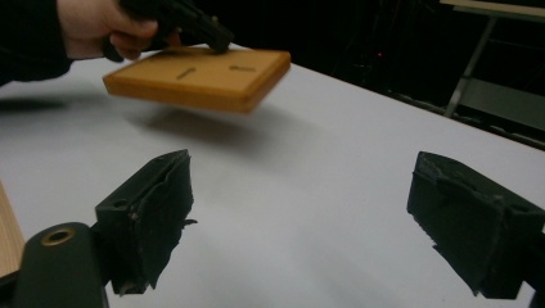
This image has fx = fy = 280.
Query: Compute the depth of the spot at 482,72 in camera coordinates.
Result: Approximately 1.477 m.
Query: Give me the range from the camera to the spot at 364,170.
Result: Approximately 0.305 m.
Query: Please determine how far apart the spot at 178,231 and the spot at 364,170 are.
Result: Approximately 0.255 m.
Query: The spot at 464,217 is how far from the camera?
Result: Approximately 0.072 m.
Query: I'd like the distance from the camera to the spot at 166,63.
Result: Approximately 0.304 m.
Query: depth from camera for the spot at 377,220
Result: Approximately 0.243 m.
